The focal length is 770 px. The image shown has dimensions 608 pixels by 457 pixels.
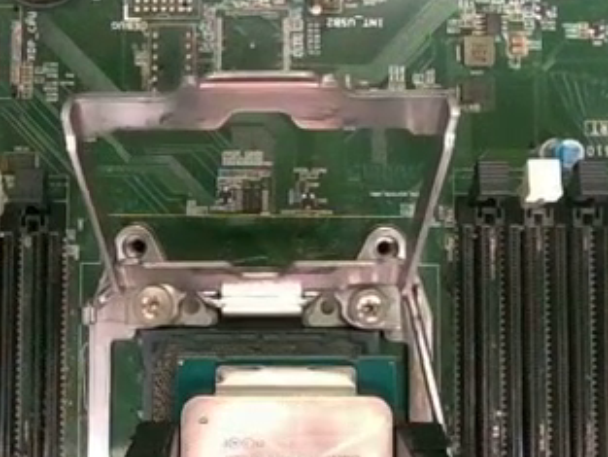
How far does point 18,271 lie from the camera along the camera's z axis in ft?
0.549

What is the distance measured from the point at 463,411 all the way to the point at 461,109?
0.218 ft

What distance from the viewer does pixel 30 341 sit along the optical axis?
6.65 inches

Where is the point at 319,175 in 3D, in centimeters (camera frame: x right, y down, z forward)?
(0.3, -1.2, 17.4)

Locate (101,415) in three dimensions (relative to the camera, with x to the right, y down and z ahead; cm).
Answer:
(-4.4, 4.1, 17.0)

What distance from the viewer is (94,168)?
0.559 ft

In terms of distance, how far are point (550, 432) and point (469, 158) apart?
6.2cm

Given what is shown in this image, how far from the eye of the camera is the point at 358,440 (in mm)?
161

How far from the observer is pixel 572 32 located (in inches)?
6.98

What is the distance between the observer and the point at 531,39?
177mm

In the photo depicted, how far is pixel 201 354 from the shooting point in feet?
0.532

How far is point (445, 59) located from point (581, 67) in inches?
1.22

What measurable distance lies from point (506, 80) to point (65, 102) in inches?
3.94

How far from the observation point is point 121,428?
17.0 centimetres

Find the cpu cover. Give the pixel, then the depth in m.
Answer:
(263, 92), 0.173 m
